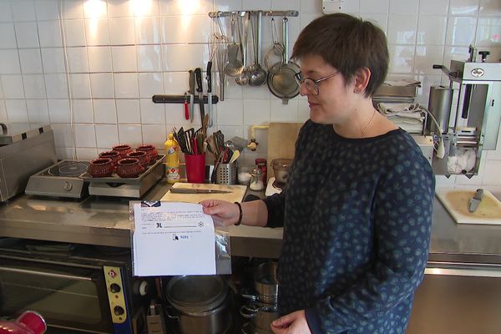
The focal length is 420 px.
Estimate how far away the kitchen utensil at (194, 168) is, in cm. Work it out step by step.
Edge pixels: (194, 154), (194, 183)
True size ≈ 12.5 cm
Size in the image = 183 − 154 = 29 px
Distance = focal length × true size / size in the image = 420 × 12.5 / 29 = 181.0 cm
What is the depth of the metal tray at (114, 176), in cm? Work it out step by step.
Edge pixels: (84, 178), (164, 160)
True size ≈ 32.5 cm
Size in the image = √((164 − 84)² + (178 − 160)²) = 82 px
Distance = focal length × true size / size in the image = 420 × 32.5 / 82 = 166.5 cm
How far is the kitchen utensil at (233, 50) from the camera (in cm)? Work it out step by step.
Edge pixels: (235, 15), (235, 77)
True size ≈ 26.7 cm
Size in the image = 77 − 15 = 62 px
Distance = focal length × true size / size in the image = 420 × 26.7 / 62 = 180.9 cm
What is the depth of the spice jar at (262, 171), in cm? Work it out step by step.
Edge pixels: (264, 158), (264, 186)
True size ≈ 12.3 cm
Size in the image = 186 − 158 = 28 px
Distance = focal length × true size / size in the image = 420 × 12.3 / 28 = 184.5 cm
